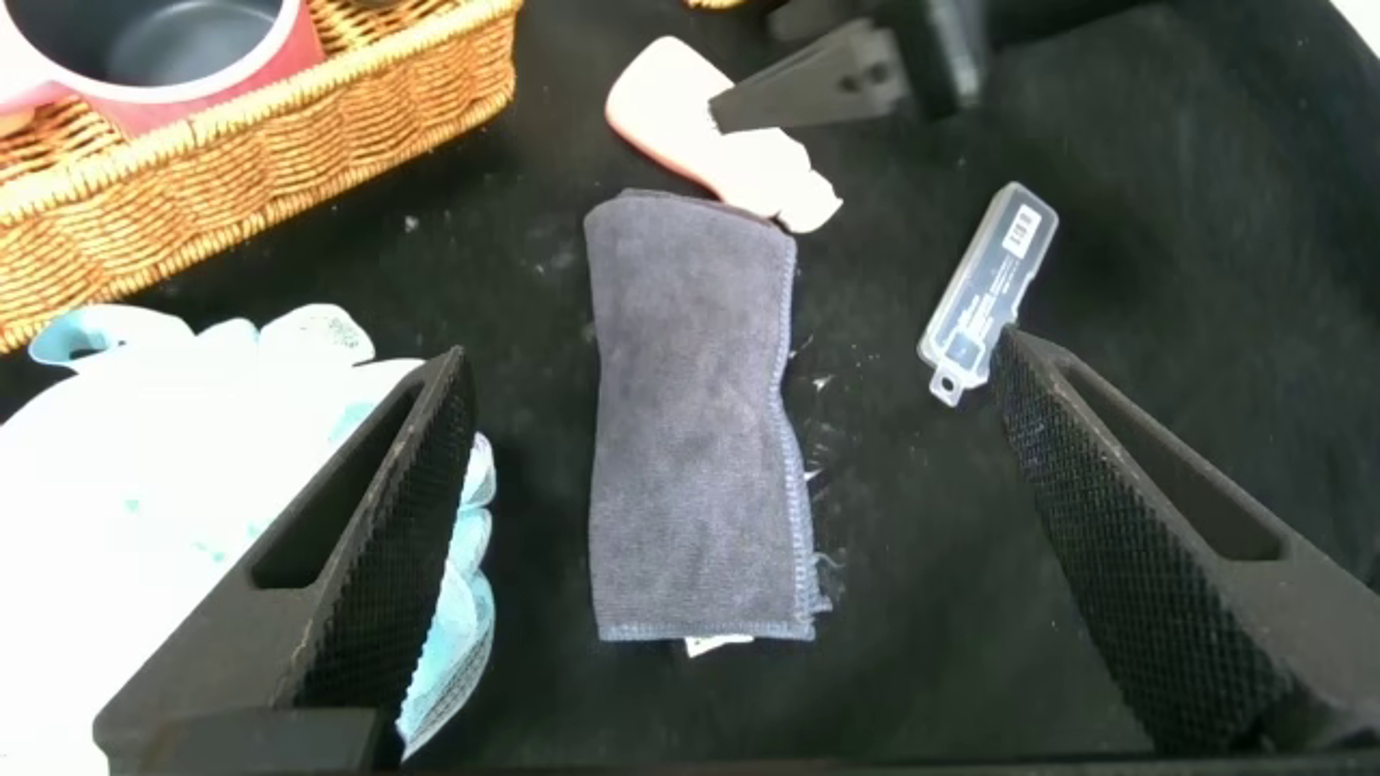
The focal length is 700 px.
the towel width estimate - 3.1 inches
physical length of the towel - 6.9 inches
